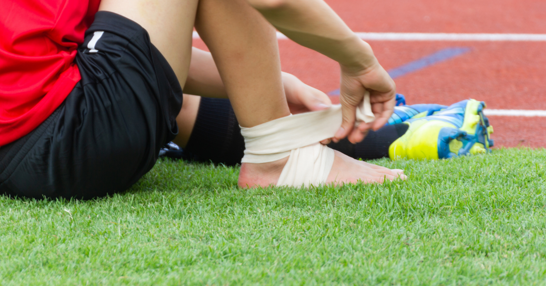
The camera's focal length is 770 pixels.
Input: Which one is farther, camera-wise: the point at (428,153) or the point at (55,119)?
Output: Out of the point at (428,153) and the point at (55,119), the one further from the camera is the point at (428,153).
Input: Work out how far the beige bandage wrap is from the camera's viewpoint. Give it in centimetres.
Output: The camera sees the beige bandage wrap at a depth of 112.6 centimetres.
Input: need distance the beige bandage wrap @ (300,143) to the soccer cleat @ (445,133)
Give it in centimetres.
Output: The vector from the beige bandage wrap @ (300,143) to the soccer cleat @ (445,133) has a length of 28.4 centimetres.
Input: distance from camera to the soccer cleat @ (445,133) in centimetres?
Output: The photo places the soccer cleat @ (445,133) at a depth of 127.0 centimetres.
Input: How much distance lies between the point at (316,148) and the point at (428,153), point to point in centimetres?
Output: The vector from the point at (316,148) to the point at (428,153) has a length of 24.3 centimetres.
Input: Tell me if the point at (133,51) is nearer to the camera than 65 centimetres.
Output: no
